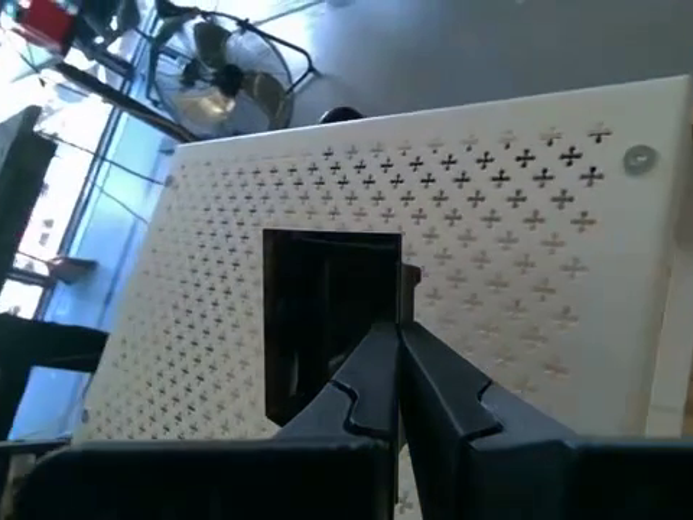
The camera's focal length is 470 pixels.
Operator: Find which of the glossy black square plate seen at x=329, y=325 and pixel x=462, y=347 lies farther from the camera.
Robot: pixel x=462, y=347
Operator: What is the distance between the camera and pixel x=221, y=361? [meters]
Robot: 0.234 m
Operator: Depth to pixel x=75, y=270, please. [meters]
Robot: 2.831 m
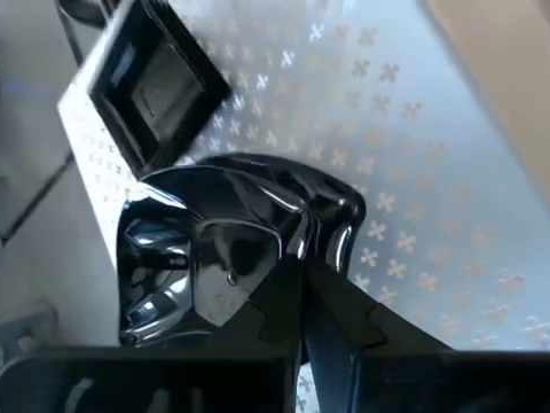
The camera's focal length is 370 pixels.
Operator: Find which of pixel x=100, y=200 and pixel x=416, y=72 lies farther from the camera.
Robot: pixel x=100, y=200
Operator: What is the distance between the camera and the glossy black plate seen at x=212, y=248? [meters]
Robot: 0.126 m
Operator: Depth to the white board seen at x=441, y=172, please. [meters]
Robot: 0.123 m
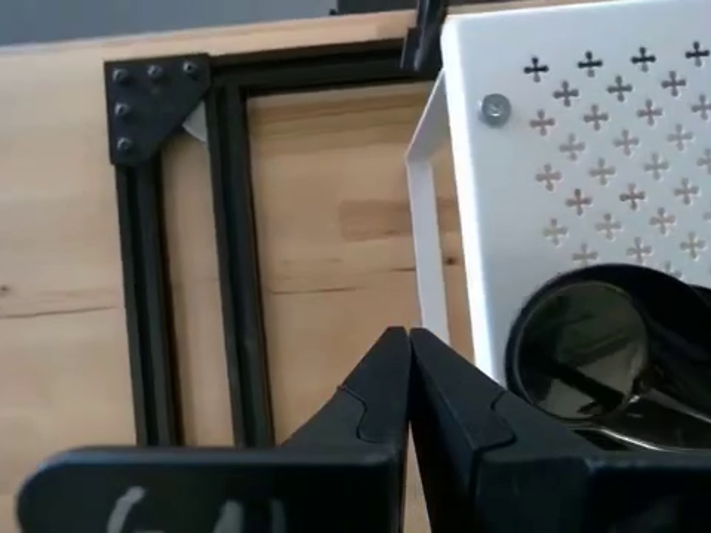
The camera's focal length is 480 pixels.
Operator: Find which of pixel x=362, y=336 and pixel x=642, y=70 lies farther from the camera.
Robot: pixel x=362, y=336
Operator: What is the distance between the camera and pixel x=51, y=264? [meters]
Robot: 0.291 m
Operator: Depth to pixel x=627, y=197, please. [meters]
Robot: 0.136 m
